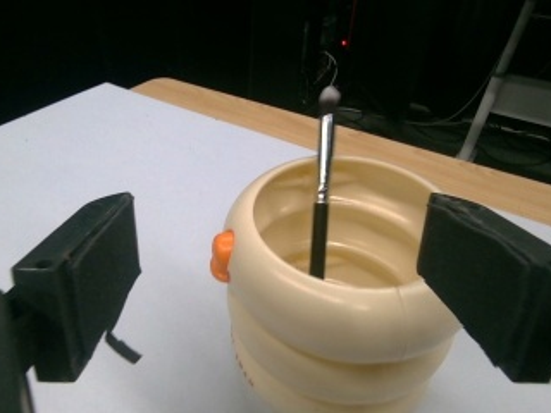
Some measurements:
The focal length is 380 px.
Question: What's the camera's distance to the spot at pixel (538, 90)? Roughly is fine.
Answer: Roughly 1.37 m

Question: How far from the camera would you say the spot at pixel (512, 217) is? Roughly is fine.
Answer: Roughly 0.31 m

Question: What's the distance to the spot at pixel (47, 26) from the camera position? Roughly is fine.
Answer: Roughly 1.04 m

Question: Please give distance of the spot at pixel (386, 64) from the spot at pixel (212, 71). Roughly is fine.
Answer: Roughly 0.74 m

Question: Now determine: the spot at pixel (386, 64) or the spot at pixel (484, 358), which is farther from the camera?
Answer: The spot at pixel (386, 64)

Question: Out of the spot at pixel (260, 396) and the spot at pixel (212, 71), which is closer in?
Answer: The spot at pixel (260, 396)

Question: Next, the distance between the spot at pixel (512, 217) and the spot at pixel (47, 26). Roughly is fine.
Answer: Roughly 1.25 m

